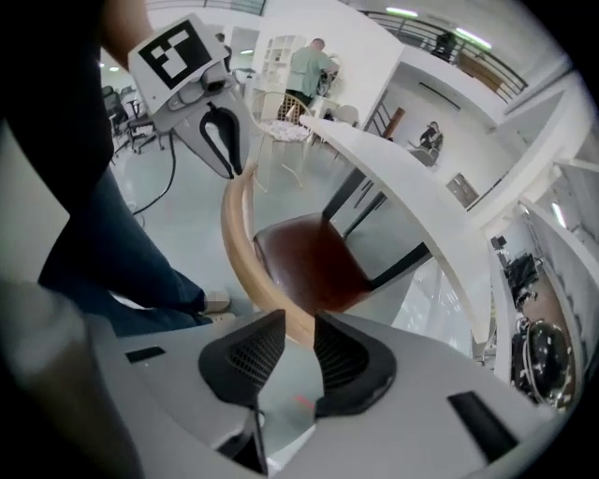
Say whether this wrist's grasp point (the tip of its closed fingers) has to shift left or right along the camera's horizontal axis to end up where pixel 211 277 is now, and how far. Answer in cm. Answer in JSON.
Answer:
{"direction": "left", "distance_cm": 50.5}

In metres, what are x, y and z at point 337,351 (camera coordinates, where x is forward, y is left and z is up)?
(0.074, -0.024, -0.071)

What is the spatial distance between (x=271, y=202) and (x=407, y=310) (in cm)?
153.7

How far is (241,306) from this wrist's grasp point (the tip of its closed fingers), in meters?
0.729

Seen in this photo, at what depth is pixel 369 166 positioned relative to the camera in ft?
0.773

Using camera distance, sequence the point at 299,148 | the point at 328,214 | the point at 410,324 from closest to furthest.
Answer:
the point at 328,214
the point at 410,324
the point at 299,148

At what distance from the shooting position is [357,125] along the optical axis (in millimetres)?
1770

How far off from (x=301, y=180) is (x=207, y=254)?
44.63 inches

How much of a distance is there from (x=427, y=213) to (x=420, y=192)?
107mm

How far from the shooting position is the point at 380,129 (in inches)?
103.39

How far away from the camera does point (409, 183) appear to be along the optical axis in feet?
0.885

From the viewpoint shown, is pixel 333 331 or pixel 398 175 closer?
pixel 333 331

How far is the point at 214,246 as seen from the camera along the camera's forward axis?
0.824m

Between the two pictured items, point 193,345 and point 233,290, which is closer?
point 193,345

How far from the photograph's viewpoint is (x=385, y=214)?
145.2cm

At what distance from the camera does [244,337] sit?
0.199 feet

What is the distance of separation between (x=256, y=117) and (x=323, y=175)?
2.203 m

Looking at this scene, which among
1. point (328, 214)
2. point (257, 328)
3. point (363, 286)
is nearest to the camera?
point (257, 328)

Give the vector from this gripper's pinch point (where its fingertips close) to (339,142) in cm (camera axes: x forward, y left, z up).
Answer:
(16.8, -9.5, 27.0)

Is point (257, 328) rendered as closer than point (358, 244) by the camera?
Yes

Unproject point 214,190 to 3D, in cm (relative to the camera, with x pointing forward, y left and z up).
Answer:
(106.8, 72.8, 42.0)

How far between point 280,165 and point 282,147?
52.6 centimetres

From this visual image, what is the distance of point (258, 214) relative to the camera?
104.7cm

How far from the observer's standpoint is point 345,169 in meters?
1.847

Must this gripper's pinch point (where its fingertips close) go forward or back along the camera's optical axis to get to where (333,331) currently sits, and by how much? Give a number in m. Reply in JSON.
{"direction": "back", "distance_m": 0.028}

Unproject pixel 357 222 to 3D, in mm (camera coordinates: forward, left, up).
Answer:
(921, -397, 118)

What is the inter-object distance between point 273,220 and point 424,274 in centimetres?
156.6
